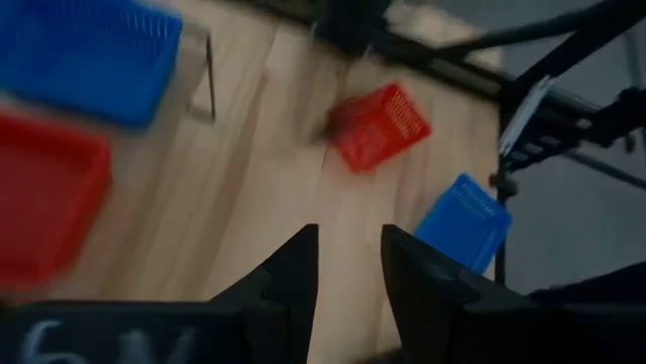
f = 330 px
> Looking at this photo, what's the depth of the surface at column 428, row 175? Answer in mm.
586
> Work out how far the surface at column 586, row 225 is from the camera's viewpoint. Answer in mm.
1761
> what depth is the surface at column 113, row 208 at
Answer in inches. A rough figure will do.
17
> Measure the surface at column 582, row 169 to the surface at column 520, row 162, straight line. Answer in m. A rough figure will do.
1.49
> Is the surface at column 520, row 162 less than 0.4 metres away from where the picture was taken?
No.
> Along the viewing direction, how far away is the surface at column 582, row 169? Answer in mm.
1892
